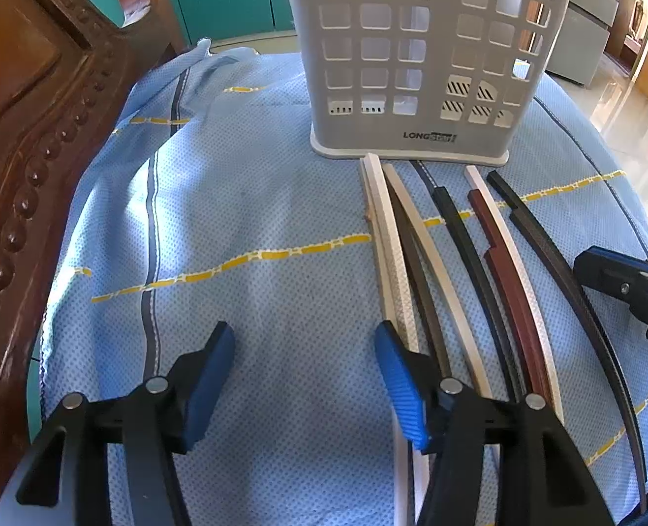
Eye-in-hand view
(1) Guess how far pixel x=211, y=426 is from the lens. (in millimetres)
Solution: About 106 millimetres.
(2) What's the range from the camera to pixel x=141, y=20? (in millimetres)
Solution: About 131 millimetres.
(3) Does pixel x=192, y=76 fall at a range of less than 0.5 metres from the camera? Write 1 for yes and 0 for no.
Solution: 1
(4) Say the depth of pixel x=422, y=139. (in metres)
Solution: About 0.165 metres.
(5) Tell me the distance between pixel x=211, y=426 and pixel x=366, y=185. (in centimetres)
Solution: About 14.3 centimetres.
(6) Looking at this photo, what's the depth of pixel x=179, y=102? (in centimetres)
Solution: About 20.2 centimetres.
